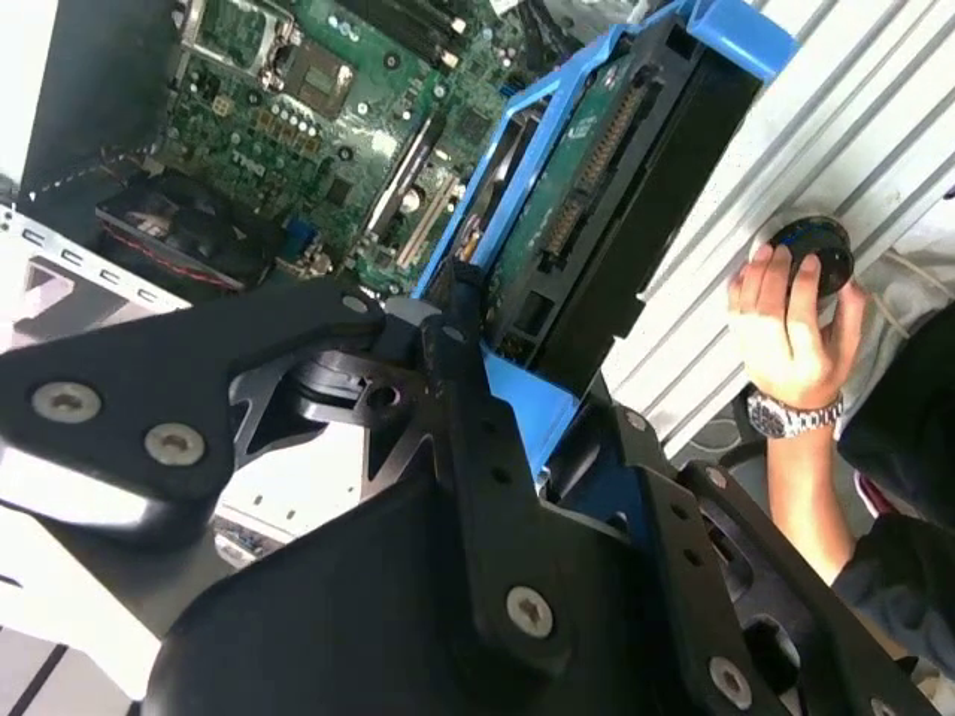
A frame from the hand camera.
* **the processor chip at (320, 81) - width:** 4.2 centimeters
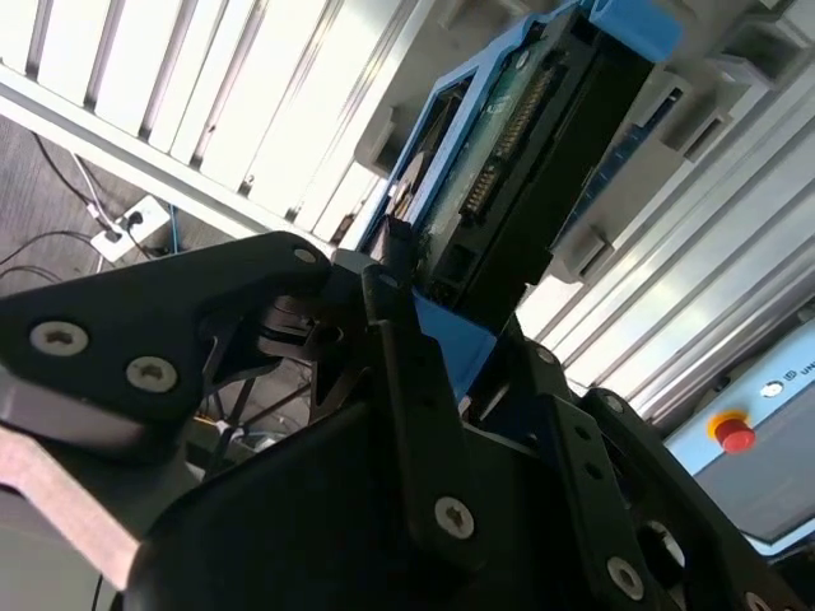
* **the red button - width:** 2.8 centimeters
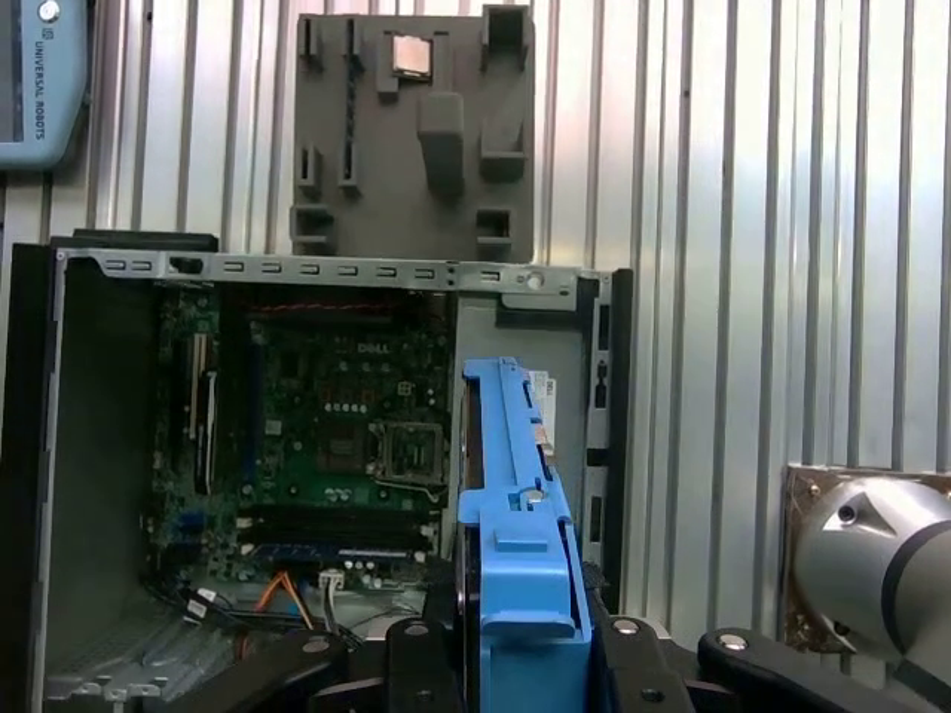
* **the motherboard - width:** 24.3 centimeters
